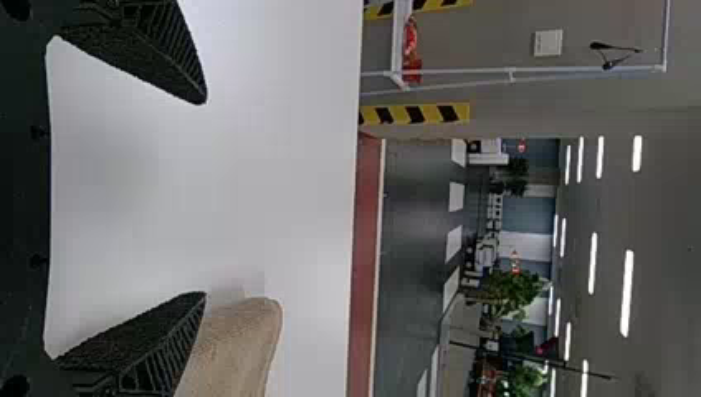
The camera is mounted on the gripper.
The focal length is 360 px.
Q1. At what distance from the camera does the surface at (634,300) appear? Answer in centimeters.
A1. 498.8 cm from the camera.

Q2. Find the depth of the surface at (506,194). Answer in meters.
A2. 11.601 m or so.

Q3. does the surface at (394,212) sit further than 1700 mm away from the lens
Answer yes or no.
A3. yes

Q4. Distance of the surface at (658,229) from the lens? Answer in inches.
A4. I'd say 171.0 in.

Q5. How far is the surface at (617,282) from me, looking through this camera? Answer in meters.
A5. The camera is 5.848 m from the surface at (617,282).

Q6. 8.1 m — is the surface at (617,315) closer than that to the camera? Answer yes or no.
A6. yes

